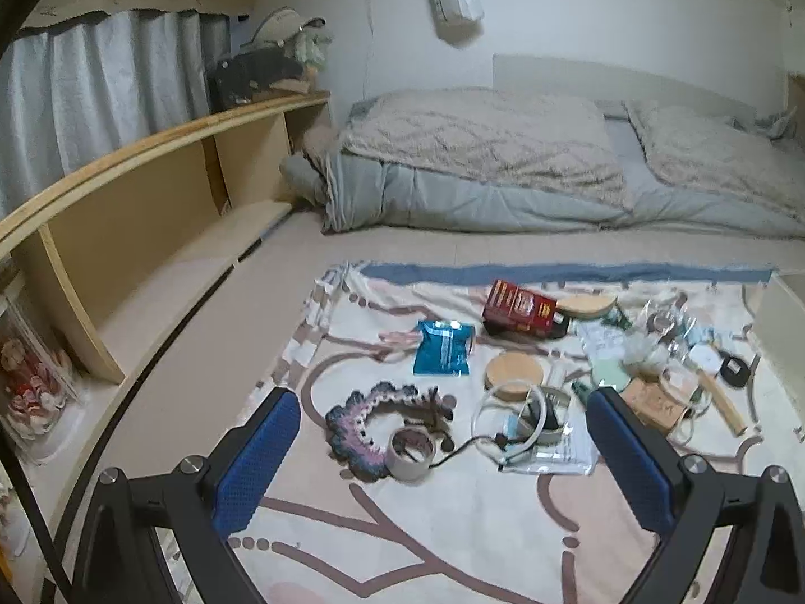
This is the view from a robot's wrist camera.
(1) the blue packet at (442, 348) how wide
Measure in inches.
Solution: I'd say 2.4 inches.
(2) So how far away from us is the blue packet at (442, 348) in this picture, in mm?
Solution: The camera is 396 millimeters from the blue packet at (442, 348).
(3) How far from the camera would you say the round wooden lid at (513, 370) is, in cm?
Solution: The depth is 38.2 centimeters.
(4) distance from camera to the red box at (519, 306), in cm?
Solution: I'd say 42.8 centimeters.
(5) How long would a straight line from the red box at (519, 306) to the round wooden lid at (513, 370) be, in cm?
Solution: Around 8.7 centimeters.
